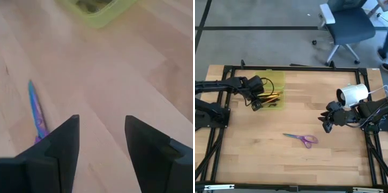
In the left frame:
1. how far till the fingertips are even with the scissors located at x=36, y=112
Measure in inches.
6.7 inches
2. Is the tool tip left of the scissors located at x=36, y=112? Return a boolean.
false
